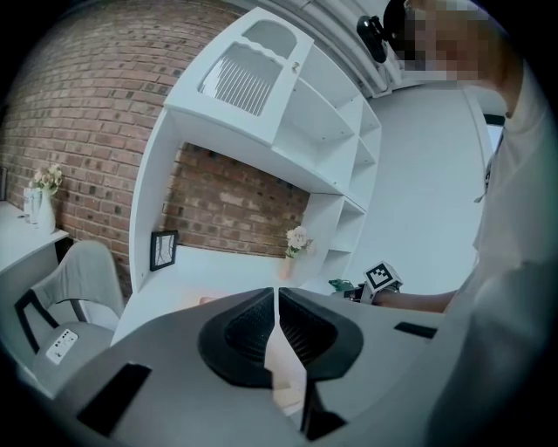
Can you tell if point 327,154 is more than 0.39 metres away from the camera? yes
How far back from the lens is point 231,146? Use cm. 39.8 centimetres
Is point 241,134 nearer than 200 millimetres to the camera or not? no
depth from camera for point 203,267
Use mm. 551 millimetres
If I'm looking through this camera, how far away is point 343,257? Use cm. 77.5 centimetres
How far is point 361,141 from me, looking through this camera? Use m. 0.557 metres
